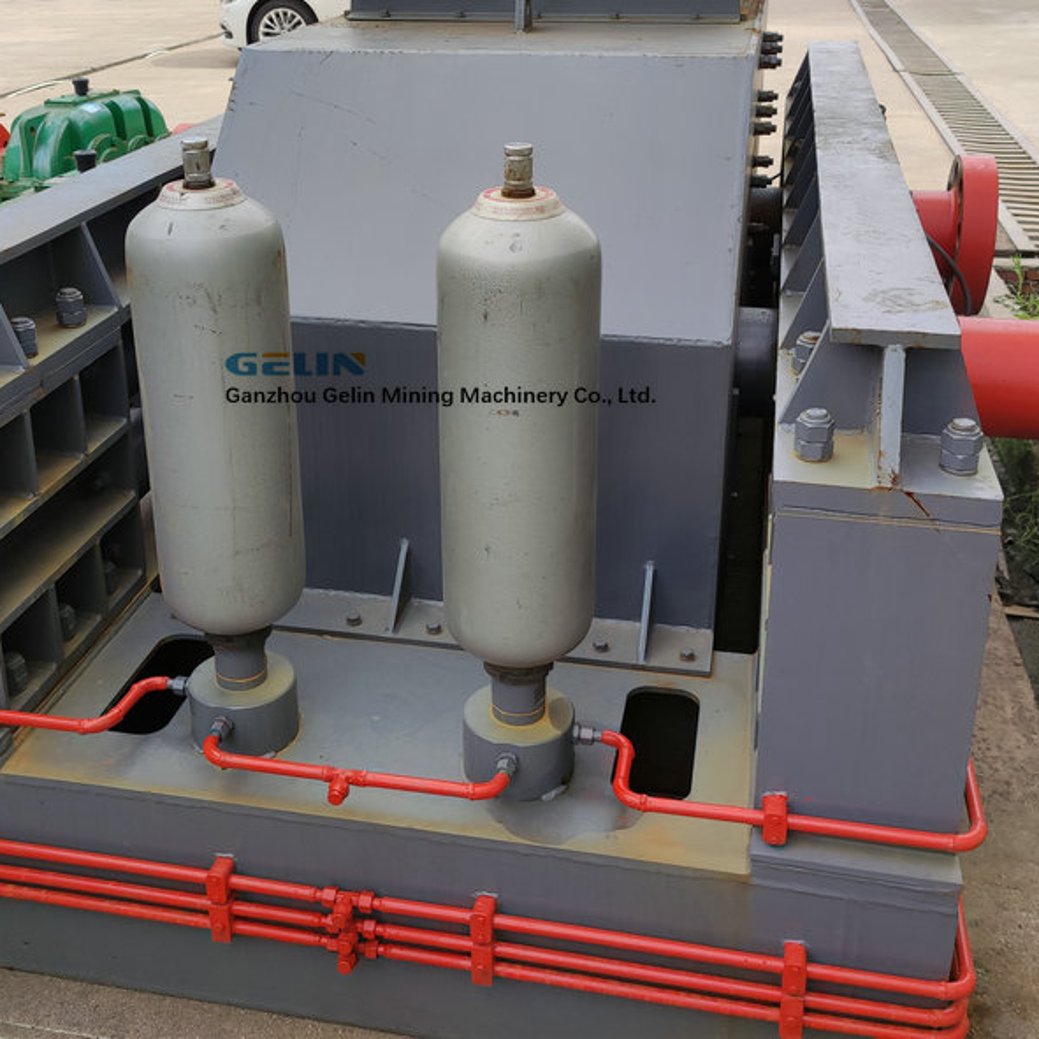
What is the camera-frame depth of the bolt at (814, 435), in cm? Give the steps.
Edges: (814, 407), (814, 463)
True size across the view ≈ 7.7 cm
Size in the image = 463 - 407 = 56 px
Focal length ≈ 1320 px
Depth = focal length × true size / size in the image = 1320 × 7.7 / 56 = 181.5 cm
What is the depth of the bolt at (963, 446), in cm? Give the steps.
Edges: (961, 417), (961, 476)
True size across the view ≈ 7.7 cm
Size in the image = 476 - 417 = 59 px
Depth = focal length × true size / size in the image = 1320 × 7.7 / 59 = 172.3 cm
